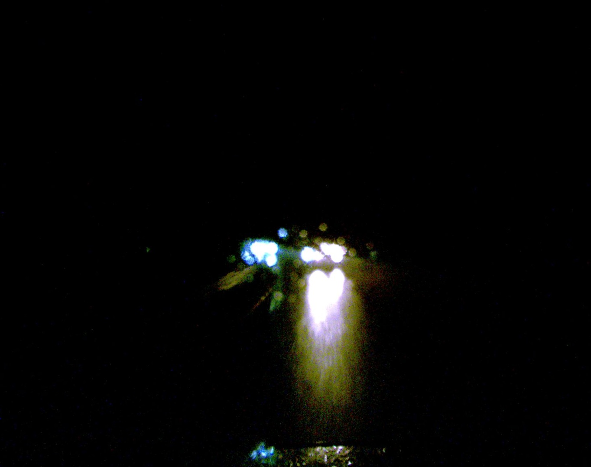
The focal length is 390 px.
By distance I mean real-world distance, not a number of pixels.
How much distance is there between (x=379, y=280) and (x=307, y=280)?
10.1ft

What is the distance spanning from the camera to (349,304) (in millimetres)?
9970

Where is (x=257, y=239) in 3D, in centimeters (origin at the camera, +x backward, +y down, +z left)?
(-8034, 125, 750)

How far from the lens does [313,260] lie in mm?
22961

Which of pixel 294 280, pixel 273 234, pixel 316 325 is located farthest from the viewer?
pixel 273 234

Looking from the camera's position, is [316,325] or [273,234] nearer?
[316,325]

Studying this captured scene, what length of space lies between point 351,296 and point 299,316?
9.57ft

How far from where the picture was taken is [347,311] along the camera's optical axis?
358 inches

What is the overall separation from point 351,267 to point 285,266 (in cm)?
515

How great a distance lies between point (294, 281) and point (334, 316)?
7.65 m

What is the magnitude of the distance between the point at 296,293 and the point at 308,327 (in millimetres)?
5180

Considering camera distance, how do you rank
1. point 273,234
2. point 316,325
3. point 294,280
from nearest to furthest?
point 316,325
point 294,280
point 273,234

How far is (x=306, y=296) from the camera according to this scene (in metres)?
12.0

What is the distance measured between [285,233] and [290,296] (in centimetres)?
5297

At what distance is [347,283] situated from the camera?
14514 mm

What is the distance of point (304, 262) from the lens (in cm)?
2946

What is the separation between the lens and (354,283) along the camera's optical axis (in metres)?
14.4

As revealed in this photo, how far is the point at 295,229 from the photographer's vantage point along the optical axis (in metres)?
59.9

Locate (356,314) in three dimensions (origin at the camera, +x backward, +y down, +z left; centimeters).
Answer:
(-863, 181, -135)

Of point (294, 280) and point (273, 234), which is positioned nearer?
point (294, 280)

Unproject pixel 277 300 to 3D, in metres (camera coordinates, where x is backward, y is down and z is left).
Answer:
(-11.51, 1.93, 0.51)

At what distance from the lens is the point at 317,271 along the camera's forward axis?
2250cm
